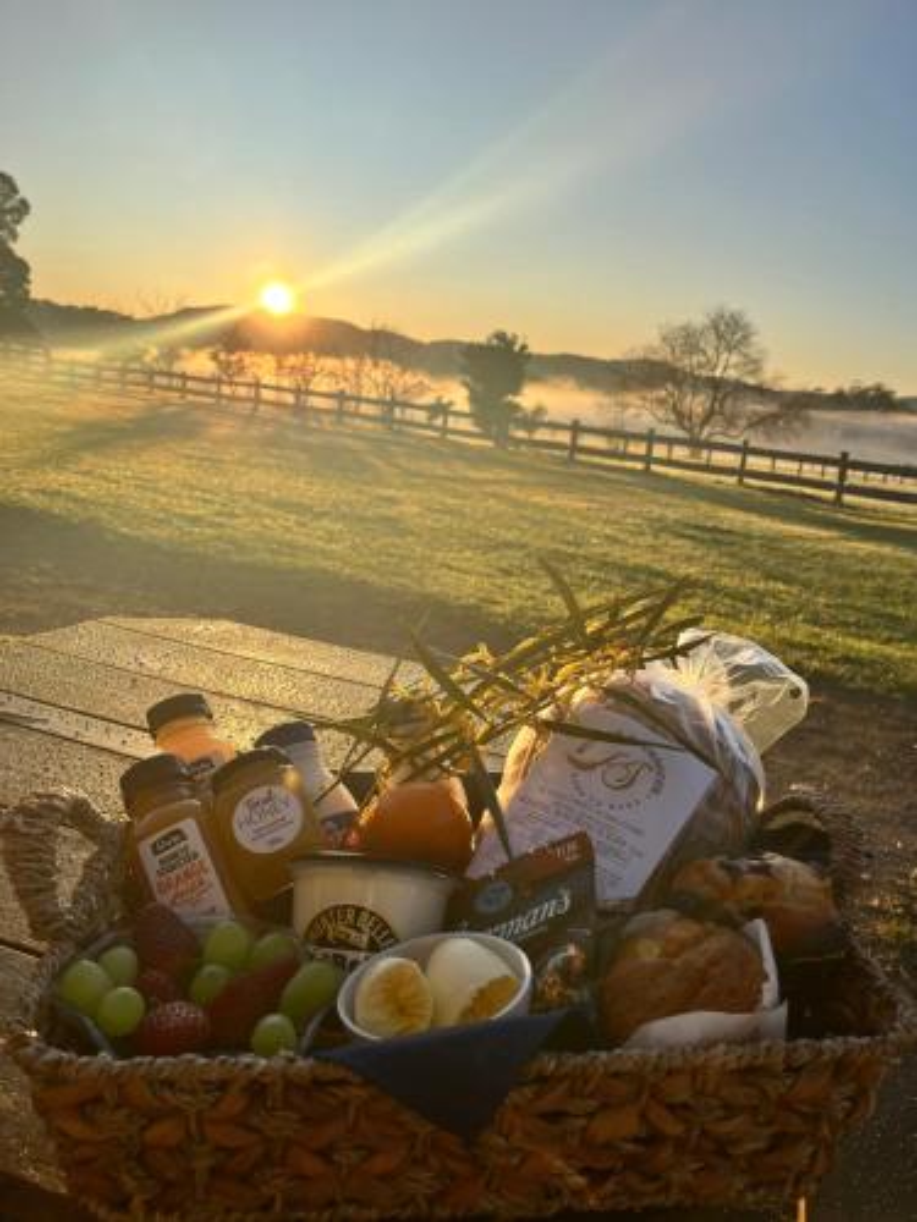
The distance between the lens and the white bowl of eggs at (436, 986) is 98.1 centimetres.
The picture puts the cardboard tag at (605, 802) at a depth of 115.5 centimetres.
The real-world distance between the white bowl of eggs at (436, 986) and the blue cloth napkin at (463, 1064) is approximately 8.8 centimetres.
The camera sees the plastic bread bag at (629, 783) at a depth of 115.9 centimetres.
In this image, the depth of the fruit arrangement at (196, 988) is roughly 103.0 centimetres.
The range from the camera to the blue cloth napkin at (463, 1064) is 89.7 centimetres.
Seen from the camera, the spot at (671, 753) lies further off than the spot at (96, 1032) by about 21.0 centimetres.
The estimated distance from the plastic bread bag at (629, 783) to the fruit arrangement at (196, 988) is 29.9 centimetres.
